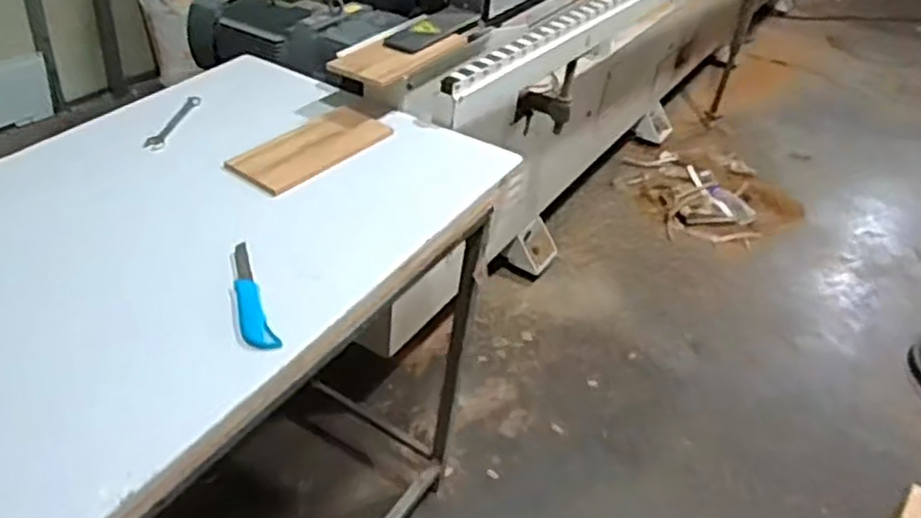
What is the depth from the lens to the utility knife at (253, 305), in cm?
99.4
